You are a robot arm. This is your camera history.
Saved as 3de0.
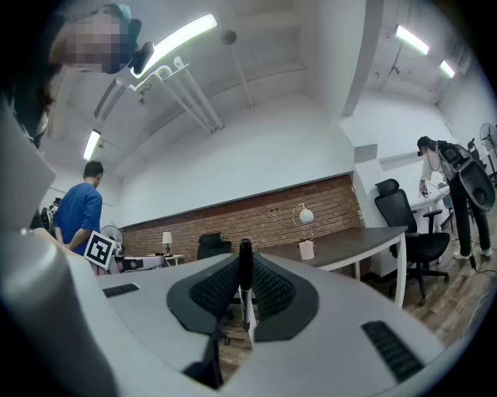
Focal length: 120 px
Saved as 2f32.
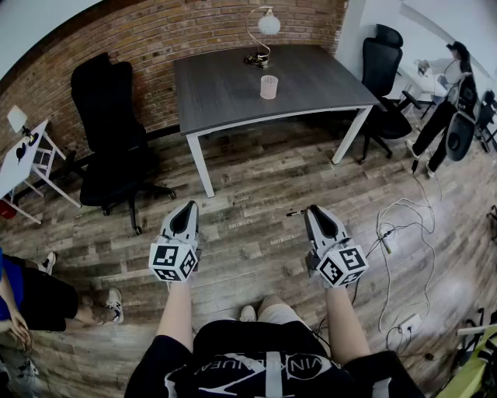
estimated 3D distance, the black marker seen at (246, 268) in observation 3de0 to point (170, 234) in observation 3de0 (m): 1.96
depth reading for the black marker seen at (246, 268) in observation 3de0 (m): 0.10
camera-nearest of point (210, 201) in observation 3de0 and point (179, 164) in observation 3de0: point (210, 201) in observation 3de0
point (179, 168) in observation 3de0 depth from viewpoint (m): 1.99
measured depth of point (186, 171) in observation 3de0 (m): 1.90
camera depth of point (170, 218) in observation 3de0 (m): 1.94
